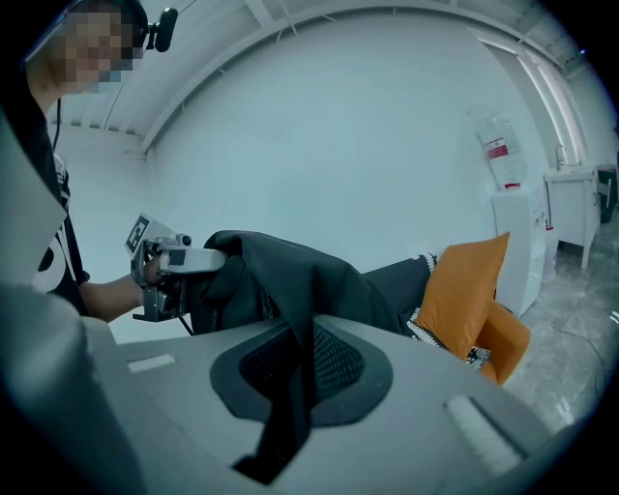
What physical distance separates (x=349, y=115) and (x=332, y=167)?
39.8cm

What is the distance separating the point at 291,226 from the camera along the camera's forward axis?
0.981m

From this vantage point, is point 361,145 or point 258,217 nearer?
point 361,145

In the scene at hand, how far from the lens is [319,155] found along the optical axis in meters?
0.856

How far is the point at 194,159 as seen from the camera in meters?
1.068

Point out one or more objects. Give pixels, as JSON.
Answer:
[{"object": "thin black strap", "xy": [290, 387]}]

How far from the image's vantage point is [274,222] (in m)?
1.003

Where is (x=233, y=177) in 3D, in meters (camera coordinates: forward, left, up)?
(1.012, 0.579, 0.524)

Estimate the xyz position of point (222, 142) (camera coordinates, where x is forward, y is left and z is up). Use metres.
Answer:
(0.980, 0.714, 0.858)

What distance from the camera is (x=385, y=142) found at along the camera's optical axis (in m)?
0.752

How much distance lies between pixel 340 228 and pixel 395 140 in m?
0.683

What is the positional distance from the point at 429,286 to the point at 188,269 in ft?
3.362

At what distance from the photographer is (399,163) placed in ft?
2.485

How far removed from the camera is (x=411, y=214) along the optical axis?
797 mm

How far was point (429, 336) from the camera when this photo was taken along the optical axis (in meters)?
0.585

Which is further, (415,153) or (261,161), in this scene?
(261,161)

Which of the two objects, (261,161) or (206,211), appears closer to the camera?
(261,161)

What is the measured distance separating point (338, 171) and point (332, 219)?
31.0 cm
